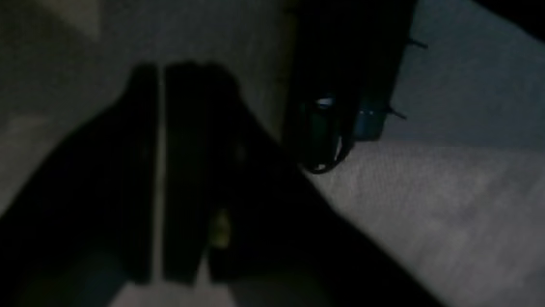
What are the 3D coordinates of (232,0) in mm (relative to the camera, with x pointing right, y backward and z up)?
(-49, -620, 183)

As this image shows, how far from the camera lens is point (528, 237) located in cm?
88.7

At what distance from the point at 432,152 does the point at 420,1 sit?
223mm

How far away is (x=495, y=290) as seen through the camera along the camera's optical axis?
947mm

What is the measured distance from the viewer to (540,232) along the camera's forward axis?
88.4cm

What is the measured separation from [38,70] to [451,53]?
0.526m

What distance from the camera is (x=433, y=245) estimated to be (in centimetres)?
88.0

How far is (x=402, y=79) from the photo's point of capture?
0.707 meters

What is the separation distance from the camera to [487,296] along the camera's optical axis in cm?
95.5

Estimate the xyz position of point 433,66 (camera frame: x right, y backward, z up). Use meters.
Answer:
(0.196, -0.702, 0.111)

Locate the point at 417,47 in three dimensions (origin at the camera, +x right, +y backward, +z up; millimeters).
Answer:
(173, -685, 132)

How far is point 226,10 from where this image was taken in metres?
0.626

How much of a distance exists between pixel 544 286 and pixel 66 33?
2.776 feet

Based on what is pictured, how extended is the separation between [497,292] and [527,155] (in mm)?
269

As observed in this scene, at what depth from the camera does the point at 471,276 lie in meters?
0.925

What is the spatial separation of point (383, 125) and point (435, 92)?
0.095 m

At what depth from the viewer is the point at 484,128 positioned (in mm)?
765

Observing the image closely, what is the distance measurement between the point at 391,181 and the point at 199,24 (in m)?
0.363
